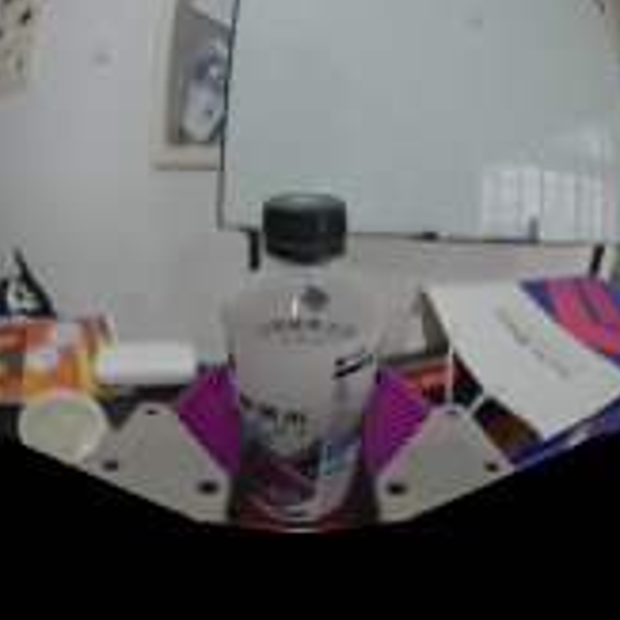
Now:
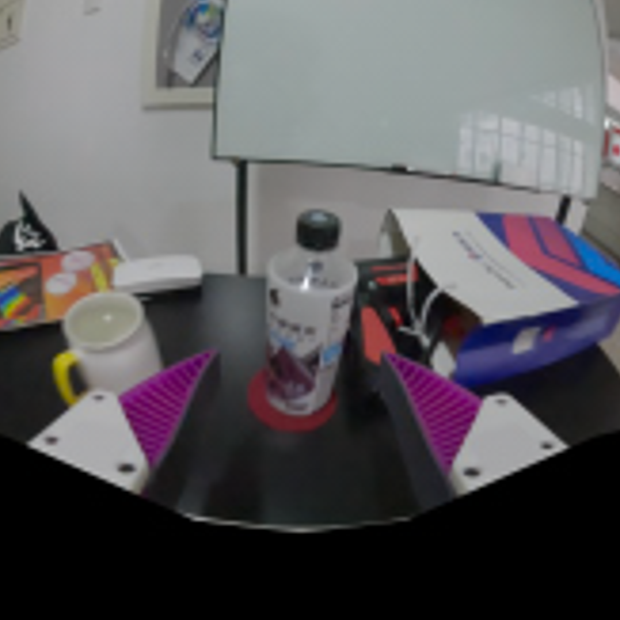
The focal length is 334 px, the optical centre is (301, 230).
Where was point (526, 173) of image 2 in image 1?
[559, 225]
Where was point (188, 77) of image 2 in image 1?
[199, 136]
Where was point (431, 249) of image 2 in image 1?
[473, 337]
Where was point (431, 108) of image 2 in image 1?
[461, 163]
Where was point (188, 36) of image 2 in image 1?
[198, 90]
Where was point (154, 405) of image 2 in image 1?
on the gripper
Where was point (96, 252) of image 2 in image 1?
[86, 327]
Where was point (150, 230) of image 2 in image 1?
[160, 296]
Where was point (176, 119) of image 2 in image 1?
[187, 181]
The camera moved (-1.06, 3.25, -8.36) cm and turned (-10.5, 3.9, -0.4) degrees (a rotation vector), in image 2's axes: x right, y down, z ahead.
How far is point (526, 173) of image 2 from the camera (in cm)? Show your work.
Match in image 1: (559, 225)
Lens distortion: too large to triangulate
Estimated depth ≈ 73.0 cm
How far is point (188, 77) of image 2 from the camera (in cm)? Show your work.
Match in image 1: (199, 136)
Lens distortion: too large to triangulate
Estimated depth ≈ 100.4 cm
